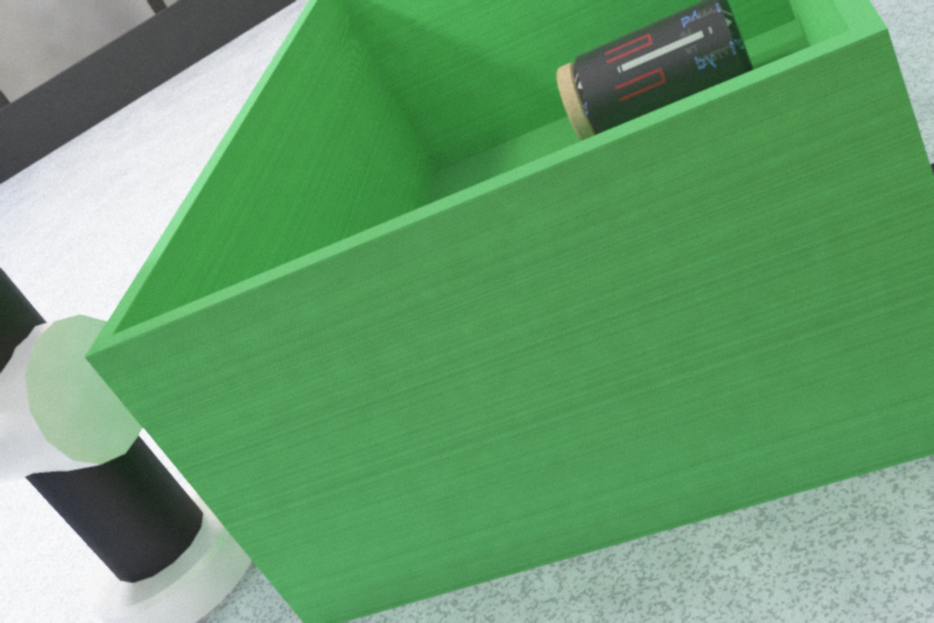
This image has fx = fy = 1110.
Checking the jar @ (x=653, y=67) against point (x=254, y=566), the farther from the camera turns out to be the jar @ (x=653, y=67).
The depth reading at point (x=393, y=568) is sixty-two centimetres.
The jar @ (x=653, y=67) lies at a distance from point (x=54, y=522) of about sixty-two centimetres.
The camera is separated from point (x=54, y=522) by ninety-three centimetres.
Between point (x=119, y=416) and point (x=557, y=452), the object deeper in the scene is point (x=119, y=416).
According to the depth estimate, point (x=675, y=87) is ninety-one centimetres from the camera.
